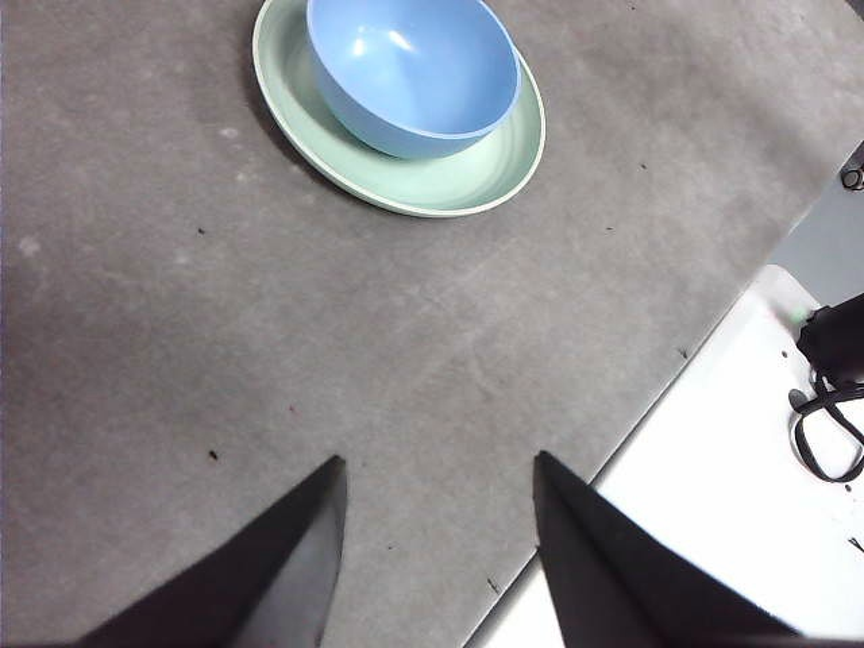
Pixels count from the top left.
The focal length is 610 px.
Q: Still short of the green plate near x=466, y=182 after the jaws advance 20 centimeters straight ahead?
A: yep
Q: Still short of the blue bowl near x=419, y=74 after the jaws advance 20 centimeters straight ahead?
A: yep
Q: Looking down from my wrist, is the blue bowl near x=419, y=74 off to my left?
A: yep
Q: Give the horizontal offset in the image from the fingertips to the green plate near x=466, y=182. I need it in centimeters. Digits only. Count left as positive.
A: -1.6
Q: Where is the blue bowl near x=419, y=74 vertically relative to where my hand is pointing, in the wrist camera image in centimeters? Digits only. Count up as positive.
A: 8.4
